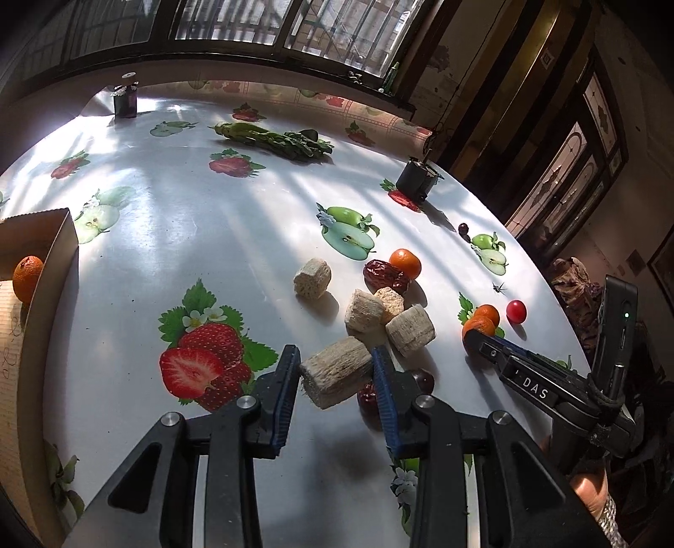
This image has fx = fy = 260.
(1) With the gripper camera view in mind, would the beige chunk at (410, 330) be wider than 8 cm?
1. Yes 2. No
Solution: 2
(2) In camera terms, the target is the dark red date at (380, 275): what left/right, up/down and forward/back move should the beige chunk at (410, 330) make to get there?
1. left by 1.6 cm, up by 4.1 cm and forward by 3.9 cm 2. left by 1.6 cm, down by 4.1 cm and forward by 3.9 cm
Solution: 1
